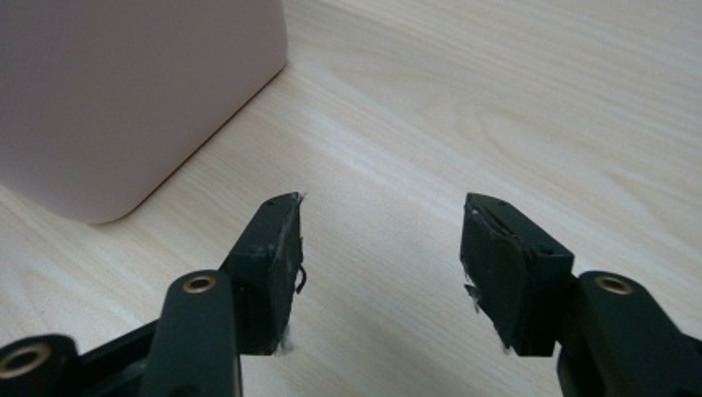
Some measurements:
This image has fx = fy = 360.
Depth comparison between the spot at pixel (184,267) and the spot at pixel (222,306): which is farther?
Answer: The spot at pixel (184,267).
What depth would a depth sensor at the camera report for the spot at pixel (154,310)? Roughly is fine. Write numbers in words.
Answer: Fifteen centimetres.
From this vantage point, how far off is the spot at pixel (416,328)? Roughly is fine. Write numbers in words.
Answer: Fourteen centimetres.
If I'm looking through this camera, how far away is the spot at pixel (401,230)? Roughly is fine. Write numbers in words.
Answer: Sixteen centimetres.
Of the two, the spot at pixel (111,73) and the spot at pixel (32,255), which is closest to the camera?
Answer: The spot at pixel (111,73).
